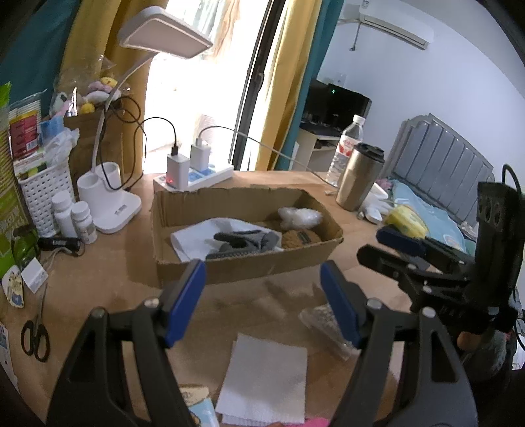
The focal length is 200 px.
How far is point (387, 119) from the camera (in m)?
1.623
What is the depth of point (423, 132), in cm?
143.6
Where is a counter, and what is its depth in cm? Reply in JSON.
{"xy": [98, 282], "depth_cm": 18.6}
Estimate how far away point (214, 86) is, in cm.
134.7
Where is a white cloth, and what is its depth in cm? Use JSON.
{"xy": [194, 238], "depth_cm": 27.1}
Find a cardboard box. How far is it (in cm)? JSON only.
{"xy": [249, 266], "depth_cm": 23.3}
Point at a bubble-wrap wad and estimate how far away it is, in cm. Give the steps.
Location: (300, 217)
Opposite edges: (280, 218), (322, 218)
Apparent size = 322 - 280 = 42 px
True size ≈ 7.1 cm
Distance = focal length × true size / apparent size = 200 × 7.1 / 42 = 33.8 cm
